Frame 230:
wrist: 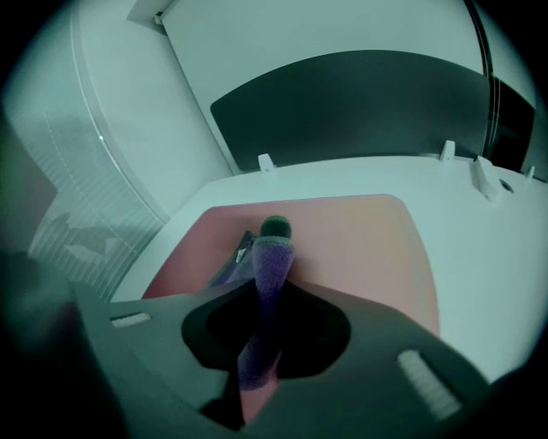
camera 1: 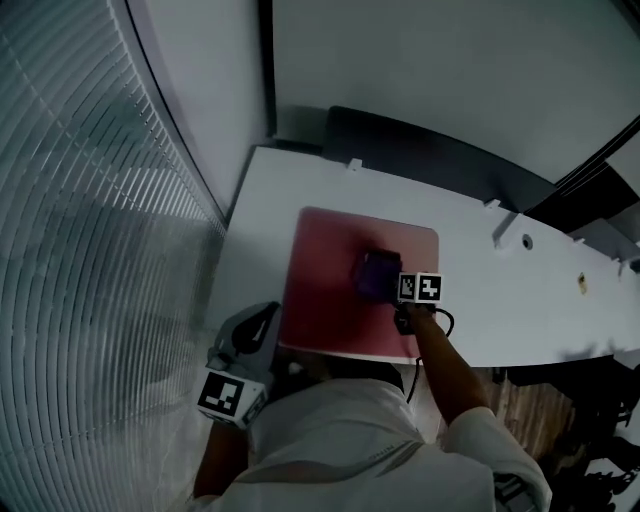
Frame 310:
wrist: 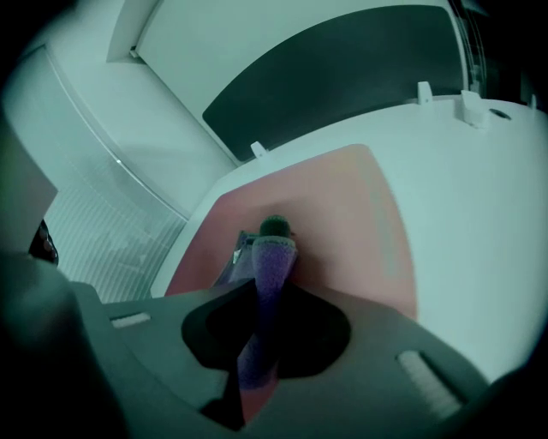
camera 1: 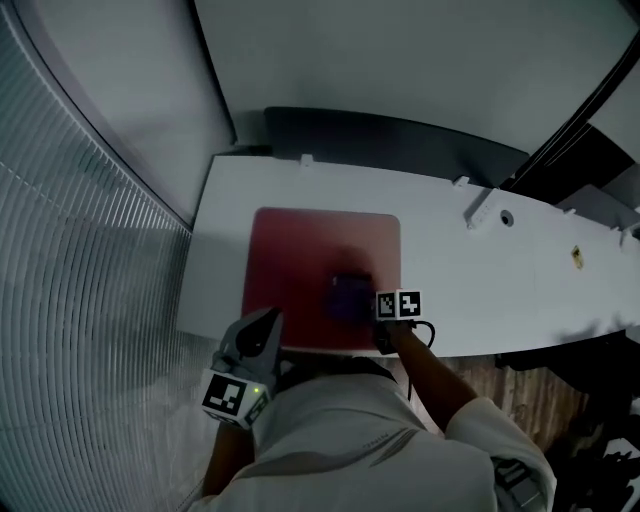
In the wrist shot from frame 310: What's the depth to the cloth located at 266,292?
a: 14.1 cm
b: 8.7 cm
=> b
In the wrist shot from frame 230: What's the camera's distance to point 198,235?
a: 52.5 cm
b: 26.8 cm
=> b
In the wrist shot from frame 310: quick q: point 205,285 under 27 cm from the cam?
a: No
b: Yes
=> b
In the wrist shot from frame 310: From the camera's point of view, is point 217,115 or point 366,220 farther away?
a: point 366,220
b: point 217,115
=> b
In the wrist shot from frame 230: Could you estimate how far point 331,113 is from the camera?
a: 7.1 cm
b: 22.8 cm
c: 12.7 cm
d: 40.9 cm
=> b
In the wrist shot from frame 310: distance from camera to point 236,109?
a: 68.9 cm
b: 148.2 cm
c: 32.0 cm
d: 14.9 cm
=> c
